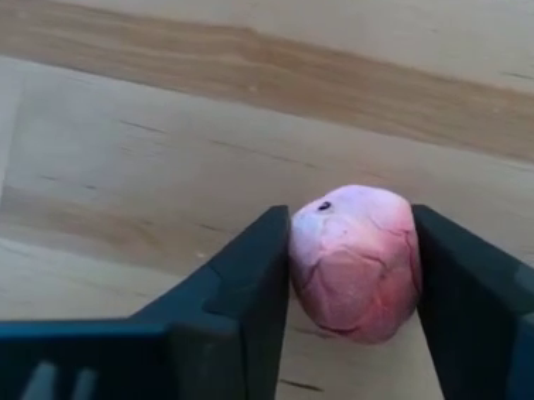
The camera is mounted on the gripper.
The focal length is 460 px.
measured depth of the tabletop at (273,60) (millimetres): 112
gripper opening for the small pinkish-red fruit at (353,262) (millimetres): 25
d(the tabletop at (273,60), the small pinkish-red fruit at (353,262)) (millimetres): 54
